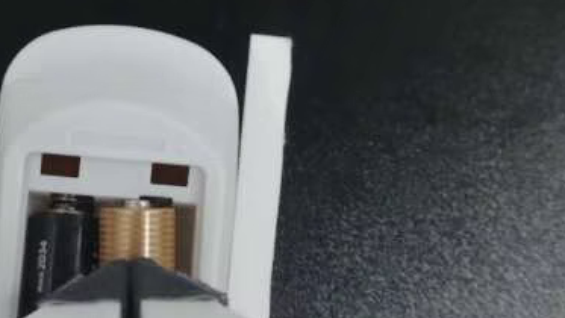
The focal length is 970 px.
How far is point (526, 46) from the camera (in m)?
0.206
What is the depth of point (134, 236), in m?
0.169
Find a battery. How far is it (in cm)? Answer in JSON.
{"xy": [58, 250], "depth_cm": 18.0}
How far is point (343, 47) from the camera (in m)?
0.205
